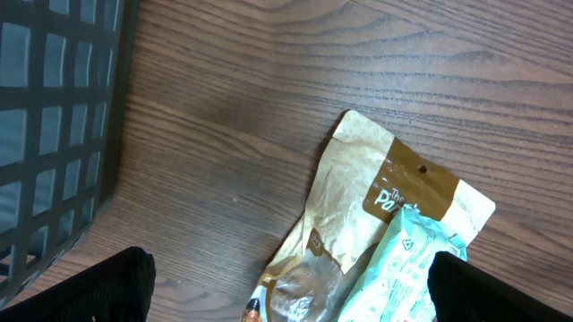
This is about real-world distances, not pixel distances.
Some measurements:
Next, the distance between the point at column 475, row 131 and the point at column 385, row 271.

Around 0.136 m.

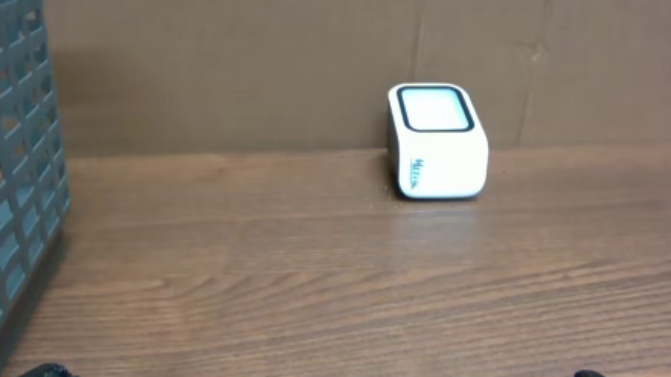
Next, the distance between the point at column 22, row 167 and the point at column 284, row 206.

Around 0.241 m.

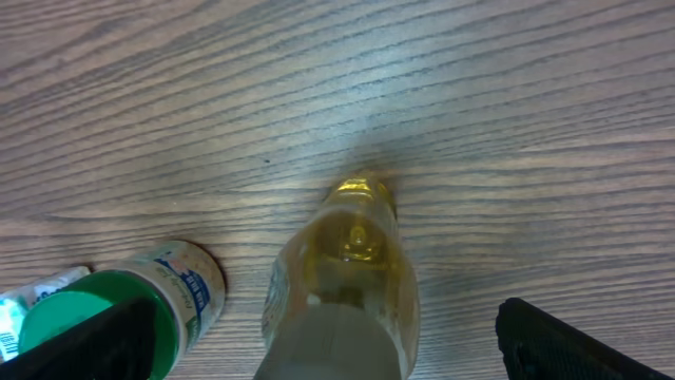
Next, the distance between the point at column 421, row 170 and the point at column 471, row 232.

Around 0.050 m.

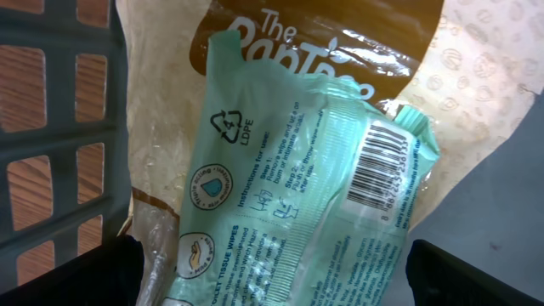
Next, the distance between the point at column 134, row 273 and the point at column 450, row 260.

Around 0.098 m.

